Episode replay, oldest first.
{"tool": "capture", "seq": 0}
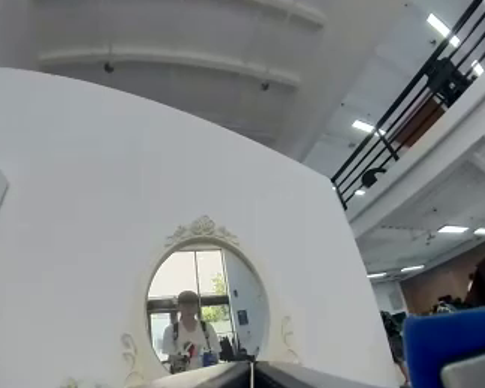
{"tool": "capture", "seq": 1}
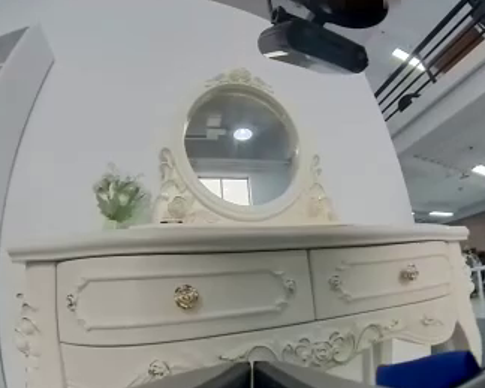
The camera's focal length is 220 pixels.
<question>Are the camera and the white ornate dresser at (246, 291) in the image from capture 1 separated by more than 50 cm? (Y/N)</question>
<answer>N.</answer>
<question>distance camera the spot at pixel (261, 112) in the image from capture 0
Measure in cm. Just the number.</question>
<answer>536</answer>
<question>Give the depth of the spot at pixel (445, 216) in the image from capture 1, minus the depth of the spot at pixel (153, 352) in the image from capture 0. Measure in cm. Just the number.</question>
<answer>460</answer>
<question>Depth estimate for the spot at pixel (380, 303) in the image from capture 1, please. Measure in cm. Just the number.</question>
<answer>34</answer>
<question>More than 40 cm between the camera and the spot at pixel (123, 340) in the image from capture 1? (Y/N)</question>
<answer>N.</answer>
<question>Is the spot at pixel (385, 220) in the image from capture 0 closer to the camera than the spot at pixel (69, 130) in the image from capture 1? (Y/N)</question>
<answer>N.</answer>
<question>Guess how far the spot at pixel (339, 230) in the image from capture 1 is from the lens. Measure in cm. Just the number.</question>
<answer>37</answer>
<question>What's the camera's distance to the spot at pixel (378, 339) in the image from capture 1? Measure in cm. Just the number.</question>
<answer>31</answer>
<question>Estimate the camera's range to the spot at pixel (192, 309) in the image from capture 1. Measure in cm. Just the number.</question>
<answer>28</answer>
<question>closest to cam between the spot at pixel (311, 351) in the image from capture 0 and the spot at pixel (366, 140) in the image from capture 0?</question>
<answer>spot at pixel (311, 351) in the image from capture 0</answer>
